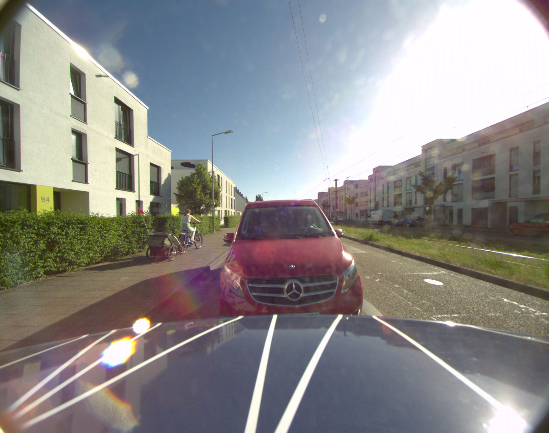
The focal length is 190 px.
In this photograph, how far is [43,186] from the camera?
24.3ft

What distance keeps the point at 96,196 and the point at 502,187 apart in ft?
118

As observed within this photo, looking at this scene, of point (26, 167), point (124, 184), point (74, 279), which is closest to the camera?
point (74, 279)

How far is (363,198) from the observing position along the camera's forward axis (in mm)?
57369

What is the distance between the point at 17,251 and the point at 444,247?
1515cm

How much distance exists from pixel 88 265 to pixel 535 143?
34325mm

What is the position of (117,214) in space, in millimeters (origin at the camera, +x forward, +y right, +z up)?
(11154, -9174, 253)

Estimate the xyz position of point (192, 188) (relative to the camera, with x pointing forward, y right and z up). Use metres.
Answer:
(16.30, -7.06, 2.57)

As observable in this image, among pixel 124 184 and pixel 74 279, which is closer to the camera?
pixel 74 279

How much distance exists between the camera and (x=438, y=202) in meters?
29.5

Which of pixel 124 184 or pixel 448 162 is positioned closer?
pixel 124 184

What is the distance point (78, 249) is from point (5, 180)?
4445mm

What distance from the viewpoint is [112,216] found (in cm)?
1057

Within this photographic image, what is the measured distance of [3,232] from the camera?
3670 millimetres

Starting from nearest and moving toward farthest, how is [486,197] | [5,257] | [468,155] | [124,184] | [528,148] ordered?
[5,257] → [124,184] → [528,148] → [486,197] → [468,155]

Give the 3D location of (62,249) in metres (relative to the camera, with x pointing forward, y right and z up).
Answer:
(4.72, -5.21, -0.75)

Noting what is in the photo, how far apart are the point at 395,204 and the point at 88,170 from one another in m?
45.7

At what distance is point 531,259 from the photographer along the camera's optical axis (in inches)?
273

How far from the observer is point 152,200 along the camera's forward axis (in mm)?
14080

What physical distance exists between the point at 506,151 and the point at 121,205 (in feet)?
119

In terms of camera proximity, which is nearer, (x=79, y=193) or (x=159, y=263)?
(x=159, y=263)

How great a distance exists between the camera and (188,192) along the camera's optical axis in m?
16.1

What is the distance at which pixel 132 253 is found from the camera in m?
7.07
